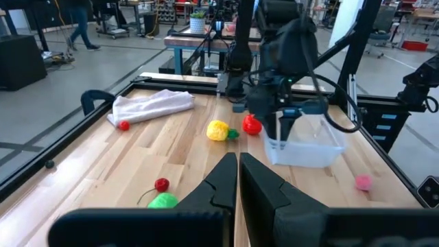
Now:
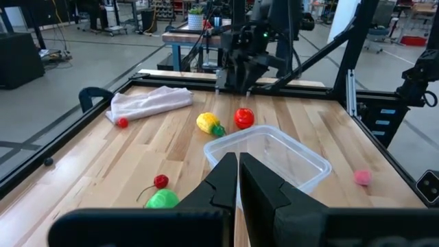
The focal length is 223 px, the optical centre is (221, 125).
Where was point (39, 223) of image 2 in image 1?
[40, 225]
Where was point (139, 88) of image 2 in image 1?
[141, 91]
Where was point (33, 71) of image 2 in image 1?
[36, 73]
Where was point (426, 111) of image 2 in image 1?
[428, 116]
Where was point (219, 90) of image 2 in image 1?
[221, 93]
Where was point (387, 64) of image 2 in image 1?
[388, 68]
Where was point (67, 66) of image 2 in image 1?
[69, 68]
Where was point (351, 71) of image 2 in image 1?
[352, 75]
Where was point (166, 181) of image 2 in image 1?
[167, 184]
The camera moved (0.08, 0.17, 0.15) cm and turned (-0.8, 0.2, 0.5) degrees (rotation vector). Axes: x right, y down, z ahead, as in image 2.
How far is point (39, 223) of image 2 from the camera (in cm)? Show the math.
In image 1: (40, 225)
Lens distortion: small
Without the rotation = (40, 225) rotated by (0.8, -0.2, -0.5) degrees = (41, 223)
Disparity in x = 41 − 39 = 2 px, too small to triangulate
Depth ≈ 33.3 cm
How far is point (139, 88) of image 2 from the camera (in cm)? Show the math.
In image 1: (141, 91)
Lens distortion: small
Without the rotation = (141, 91) rotated by (0.8, -0.2, -0.5) degrees = (140, 88)
Disparity in x = 140 − 139 = 1 px, too small to triangulate
Depth ≈ 78.5 cm
